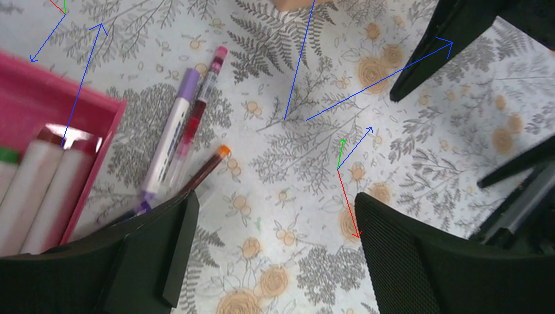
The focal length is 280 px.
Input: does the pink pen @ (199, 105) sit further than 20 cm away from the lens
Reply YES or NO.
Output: YES
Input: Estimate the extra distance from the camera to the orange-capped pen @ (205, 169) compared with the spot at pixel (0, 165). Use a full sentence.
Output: In this image, the orange-capped pen @ (205, 169) is behind the spot at pixel (0, 165) by roughly 13.4 cm.
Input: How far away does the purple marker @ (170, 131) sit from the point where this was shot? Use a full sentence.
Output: From the lens, the purple marker @ (170, 131) is about 24.4 cm away.
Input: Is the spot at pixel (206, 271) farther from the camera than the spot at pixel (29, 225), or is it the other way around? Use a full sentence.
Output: Of the spot at pixel (206, 271) and the spot at pixel (29, 225), the camera is farther from the spot at pixel (206, 271).
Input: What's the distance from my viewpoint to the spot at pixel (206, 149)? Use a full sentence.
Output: The spot at pixel (206, 149) lies at roughly 26.2 cm from the camera.
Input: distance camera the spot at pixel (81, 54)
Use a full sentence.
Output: Along the camera's viewing axis, the spot at pixel (81, 54) is 23.7 cm out.
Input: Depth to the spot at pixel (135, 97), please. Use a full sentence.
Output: By my estimate, the spot at pixel (135, 97) is 24.7 cm from the camera.
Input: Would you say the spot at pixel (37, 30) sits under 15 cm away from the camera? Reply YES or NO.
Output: NO
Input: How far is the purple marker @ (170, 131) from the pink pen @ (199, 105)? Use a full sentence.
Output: Going straight from the purple marker @ (170, 131) to the pink pen @ (199, 105) covers 3.4 cm.
